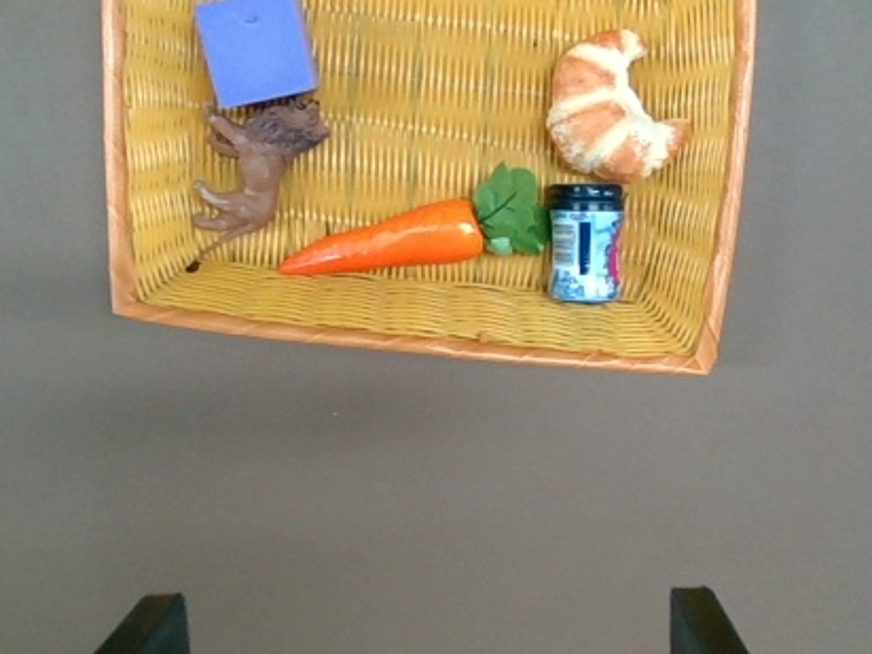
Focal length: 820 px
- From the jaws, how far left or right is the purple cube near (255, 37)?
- 5.0 inches left, roughly.
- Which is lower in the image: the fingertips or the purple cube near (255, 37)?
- The fingertips are lower in the image.
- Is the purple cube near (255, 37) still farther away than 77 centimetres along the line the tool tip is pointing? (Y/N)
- N
